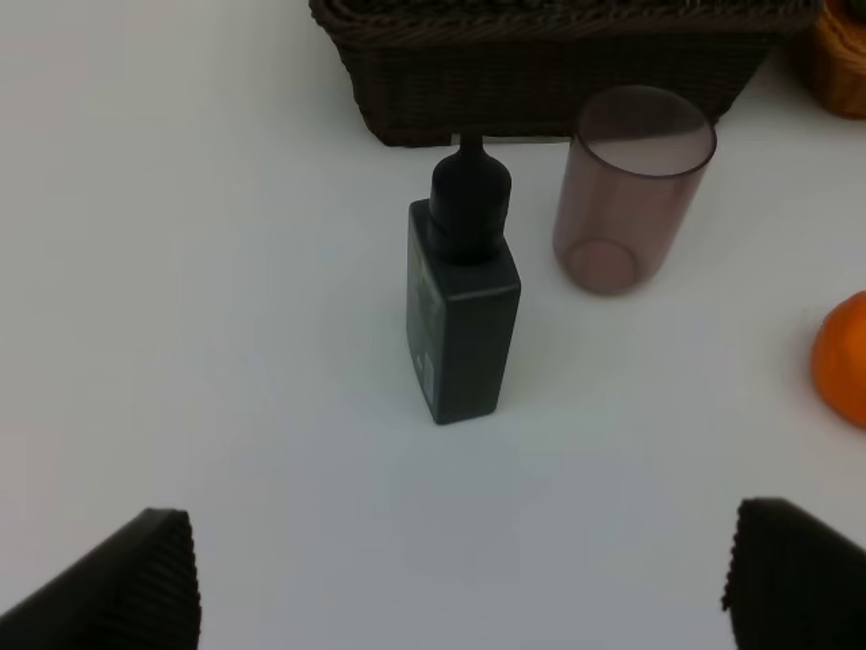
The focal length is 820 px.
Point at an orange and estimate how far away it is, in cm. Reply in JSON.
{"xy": [840, 344], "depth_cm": 40.4}
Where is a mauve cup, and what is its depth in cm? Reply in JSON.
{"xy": [642, 152], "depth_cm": 41.4}
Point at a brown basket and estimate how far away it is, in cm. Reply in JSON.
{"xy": [440, 68], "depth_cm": 46.6}
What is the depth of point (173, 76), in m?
0.563
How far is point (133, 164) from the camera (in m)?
0.511
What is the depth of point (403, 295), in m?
0.461
